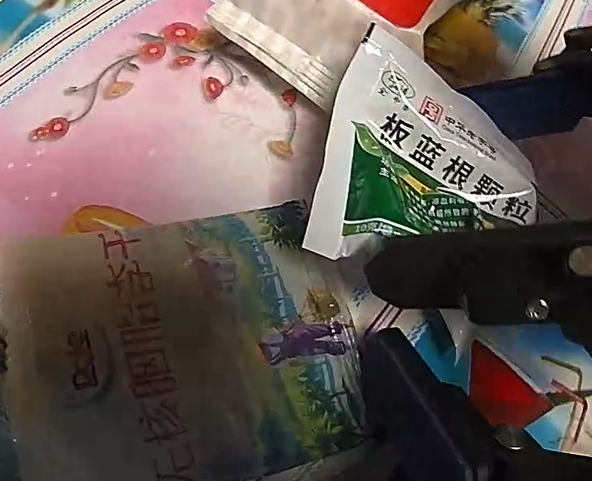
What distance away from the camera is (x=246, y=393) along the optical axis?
11.4cm

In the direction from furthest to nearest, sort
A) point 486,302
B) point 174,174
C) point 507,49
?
point 507,49
point 174,174
point 486,302

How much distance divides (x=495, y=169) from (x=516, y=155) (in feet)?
0.048

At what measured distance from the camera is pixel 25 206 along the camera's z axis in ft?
0.404

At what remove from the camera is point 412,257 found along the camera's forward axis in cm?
10.0

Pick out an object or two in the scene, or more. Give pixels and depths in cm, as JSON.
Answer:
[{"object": "grey-and-green snack pouch", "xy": [171, 372], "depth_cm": 11.3}]

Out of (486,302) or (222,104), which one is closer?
(486,302)

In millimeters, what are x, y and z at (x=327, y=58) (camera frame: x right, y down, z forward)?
(11, -53, 138)

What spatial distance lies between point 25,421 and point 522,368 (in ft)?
0.440

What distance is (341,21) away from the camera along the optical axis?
133 mm

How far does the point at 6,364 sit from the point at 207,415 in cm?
5.2

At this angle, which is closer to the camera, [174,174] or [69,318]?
[69,318]

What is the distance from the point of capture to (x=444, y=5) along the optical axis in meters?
0.146

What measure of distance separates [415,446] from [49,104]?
0.462ft

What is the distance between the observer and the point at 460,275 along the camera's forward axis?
3.72 inches

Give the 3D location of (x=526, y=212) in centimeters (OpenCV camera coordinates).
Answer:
(6.5, -0.7, 12.7)

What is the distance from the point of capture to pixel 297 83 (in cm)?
14.4

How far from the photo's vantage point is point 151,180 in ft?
0.438
